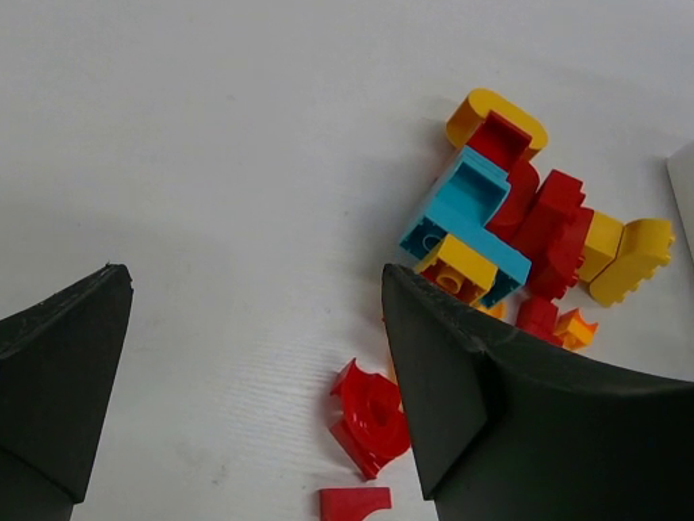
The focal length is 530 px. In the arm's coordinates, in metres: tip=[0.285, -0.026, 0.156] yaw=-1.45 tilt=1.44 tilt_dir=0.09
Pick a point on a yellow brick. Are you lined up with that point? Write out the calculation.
Yellow brick: pixel (604, 233)
Where the gripper would land if it went straight down: (201, 396)
Gap right in the image ≈ 0.243 m
Gap up in the image ≈ 0.099 m
Image right, in the arm's axes = (cos(yaw), sin(yaw)) = (cos(-1.45), sin(-1.45)) = (0.121, -0.993)
Image up, in the arm's axes = (-sin(yaw), cos(yaw)) = (0.993, 0.121)
Move = gap right · image right + gap up · image up = 0.243 · (0.121, -0.993) + 0.099 · (0.993, 0.121) = (0.128, -0.229) m
Target = tip + move = (0.285, -0.026) + (0.128, -0.229) = (0.413, -0.255) m
Distance to move = √(0.128² + (-0.229)²) = 0.262 m
Lined up (within 0.02 m)? 0.262 ≥ 0.02, so no
